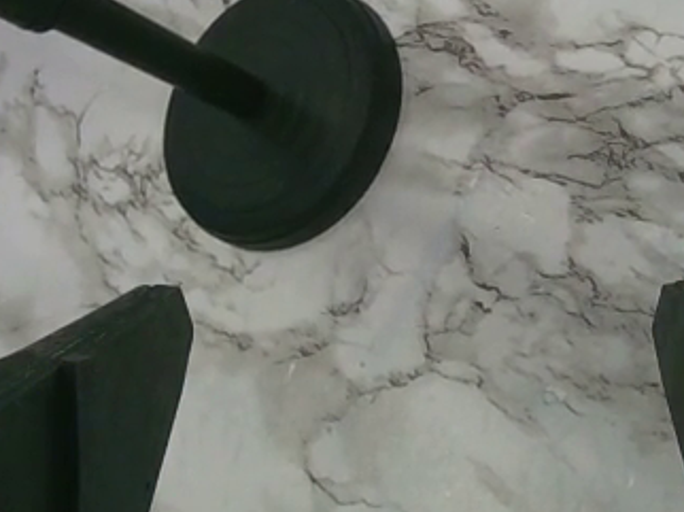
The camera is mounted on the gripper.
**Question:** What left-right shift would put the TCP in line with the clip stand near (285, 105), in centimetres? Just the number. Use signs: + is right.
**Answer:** -6

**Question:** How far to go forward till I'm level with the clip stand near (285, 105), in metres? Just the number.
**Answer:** 0.15

